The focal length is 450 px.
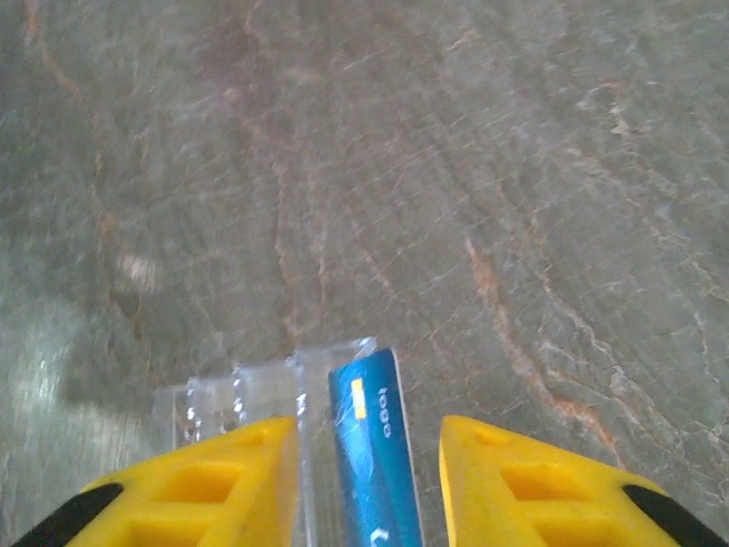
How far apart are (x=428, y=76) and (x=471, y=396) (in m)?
0.188

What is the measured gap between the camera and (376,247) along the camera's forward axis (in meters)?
0.239

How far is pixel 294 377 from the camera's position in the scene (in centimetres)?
21.7

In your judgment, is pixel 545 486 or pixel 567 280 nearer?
pixel 545 486

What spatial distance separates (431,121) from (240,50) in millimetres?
130

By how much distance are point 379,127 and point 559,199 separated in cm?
11.0

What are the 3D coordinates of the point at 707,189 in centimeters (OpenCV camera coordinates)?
(18.8, -4.4, 24.4)

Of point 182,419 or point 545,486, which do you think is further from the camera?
point 182,419

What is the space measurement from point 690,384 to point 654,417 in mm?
25

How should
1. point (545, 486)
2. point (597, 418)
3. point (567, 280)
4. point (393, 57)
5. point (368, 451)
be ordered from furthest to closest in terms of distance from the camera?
point (393, 57) → point (567, 280) → point (597, 418) → point (368, 451) → point (545, 486)

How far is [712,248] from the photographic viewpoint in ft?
0.768

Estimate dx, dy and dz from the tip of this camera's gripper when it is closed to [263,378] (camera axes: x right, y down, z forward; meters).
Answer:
(-0.052, 0.018, 0.123)

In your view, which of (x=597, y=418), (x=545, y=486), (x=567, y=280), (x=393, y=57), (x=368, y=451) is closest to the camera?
(x=545, y=486)

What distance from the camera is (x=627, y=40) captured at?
27.6 centimetres

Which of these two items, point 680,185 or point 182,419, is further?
point 680,185

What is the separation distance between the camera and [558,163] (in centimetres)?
25.1

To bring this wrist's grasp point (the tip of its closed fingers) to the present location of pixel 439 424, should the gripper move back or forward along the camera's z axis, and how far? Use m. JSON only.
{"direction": "forward", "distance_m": 0.119}

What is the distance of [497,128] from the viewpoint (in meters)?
0.259

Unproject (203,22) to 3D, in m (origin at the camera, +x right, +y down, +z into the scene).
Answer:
(-0.108, -0.161, 0.288)

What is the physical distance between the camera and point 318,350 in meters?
0.223

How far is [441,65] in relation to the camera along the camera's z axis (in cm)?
27.3

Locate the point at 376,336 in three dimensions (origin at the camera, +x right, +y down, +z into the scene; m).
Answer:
(0.004, 0.034, 0.225)

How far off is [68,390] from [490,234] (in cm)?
23.1

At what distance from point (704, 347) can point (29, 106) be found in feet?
1.328

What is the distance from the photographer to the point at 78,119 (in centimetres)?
26.8

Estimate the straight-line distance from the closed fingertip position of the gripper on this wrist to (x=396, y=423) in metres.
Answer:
0.022

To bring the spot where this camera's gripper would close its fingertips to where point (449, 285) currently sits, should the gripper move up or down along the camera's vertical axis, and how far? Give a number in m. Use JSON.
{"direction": "up", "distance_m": 0.027}
